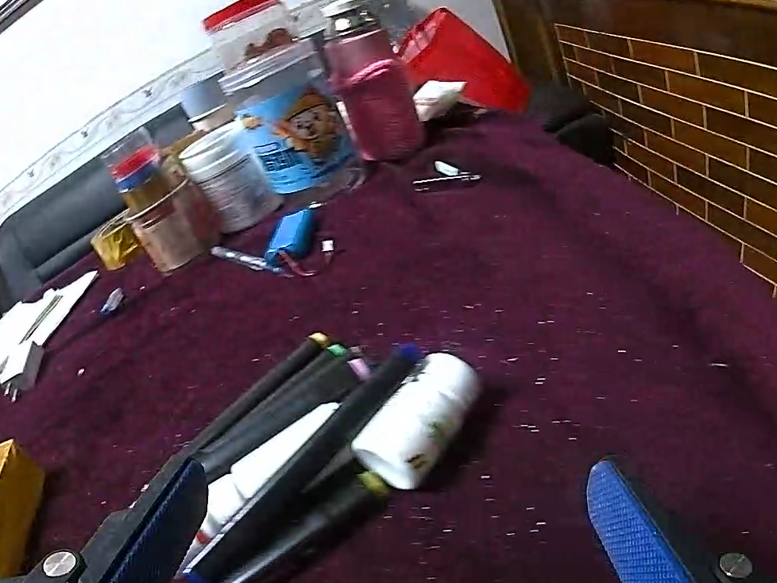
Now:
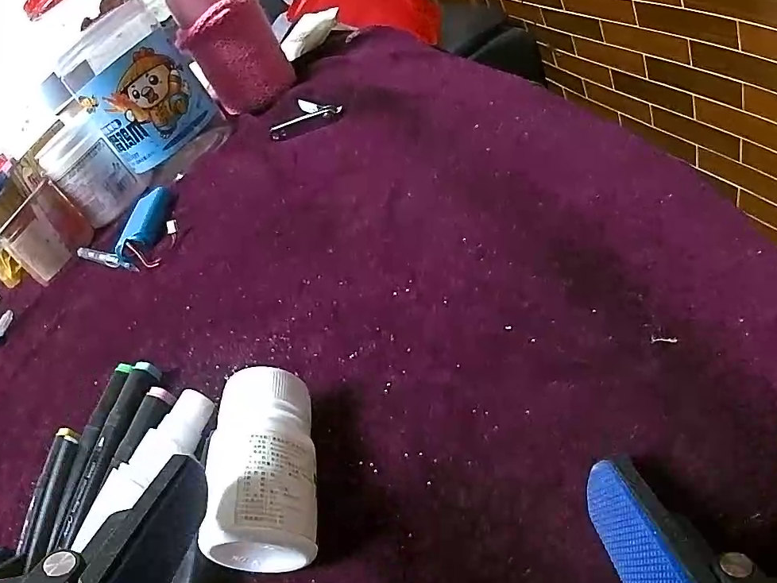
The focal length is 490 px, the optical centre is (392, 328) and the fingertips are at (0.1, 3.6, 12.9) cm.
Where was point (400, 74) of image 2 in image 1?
[532, 158]
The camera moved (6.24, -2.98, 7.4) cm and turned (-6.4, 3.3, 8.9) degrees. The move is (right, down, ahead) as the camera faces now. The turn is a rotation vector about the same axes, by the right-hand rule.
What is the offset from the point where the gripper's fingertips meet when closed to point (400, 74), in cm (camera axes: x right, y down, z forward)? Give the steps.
Same point in image 1: (532, 158)
Lens distortion: too large to triangulate
Estimated depth ≈ 29.4 cm
Right of the camera ≈ 0.5 cm
Down from the camera ≈ -16.9 cm
From the fingertips = (right, down, depth) − fingertips = (0.5, -16.9, 29.4) − (0.1, 3.6, 12.9) = (0.4, -20.5, 16.5) cm
Between the fingers? no
